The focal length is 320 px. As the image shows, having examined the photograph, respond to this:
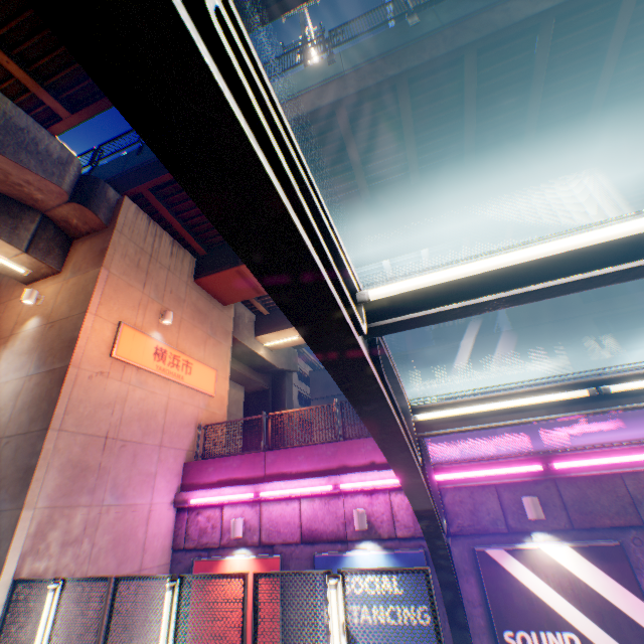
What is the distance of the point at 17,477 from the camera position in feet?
22.1

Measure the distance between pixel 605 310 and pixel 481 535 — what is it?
2855 cm

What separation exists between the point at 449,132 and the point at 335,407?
9.35 m

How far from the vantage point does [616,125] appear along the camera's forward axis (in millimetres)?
9523

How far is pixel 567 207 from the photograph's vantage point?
1109 cm

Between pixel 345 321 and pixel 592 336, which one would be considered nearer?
pixel 345 321

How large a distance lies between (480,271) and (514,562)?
7.44 m

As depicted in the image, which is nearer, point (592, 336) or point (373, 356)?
point (373, 356)

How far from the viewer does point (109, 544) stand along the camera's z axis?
764cm

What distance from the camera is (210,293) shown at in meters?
13.9

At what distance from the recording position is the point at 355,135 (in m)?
10.1

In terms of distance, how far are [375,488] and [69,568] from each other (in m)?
6.88

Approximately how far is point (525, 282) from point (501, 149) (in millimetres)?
10907

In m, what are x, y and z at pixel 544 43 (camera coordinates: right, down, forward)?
(5.63, -7.03, 8.14)

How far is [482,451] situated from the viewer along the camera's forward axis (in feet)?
25.4

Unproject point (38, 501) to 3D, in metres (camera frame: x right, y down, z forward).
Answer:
(-5.76, 3.65, 6.55)

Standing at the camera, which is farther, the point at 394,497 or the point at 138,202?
the point at 138,202

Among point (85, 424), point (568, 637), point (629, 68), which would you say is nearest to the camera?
point (568, 637)

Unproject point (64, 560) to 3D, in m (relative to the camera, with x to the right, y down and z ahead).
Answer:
(-5.38, 5.00, 6.74)

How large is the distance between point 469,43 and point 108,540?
49.2 feet

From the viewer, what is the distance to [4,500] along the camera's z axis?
6.57 metres

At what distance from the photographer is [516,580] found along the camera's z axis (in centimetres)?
644

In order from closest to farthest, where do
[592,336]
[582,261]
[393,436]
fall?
1. [582,261]
2. [393,436]
3. [592,336]
